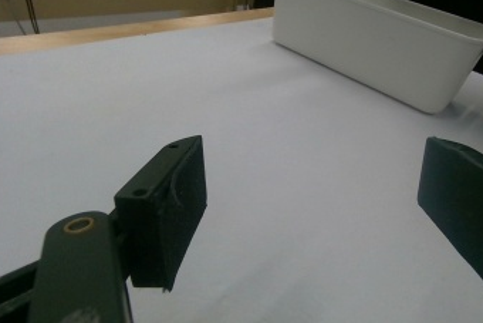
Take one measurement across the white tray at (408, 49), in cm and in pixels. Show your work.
Actual span ≈ 25.7 cm
Opposite edges: (274, 11), (468, 72)
Span in the image = √((468 - 274)² + (72 - 11)²) = 203 px
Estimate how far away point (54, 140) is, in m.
0.231
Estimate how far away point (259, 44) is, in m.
0.447
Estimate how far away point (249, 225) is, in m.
0.201
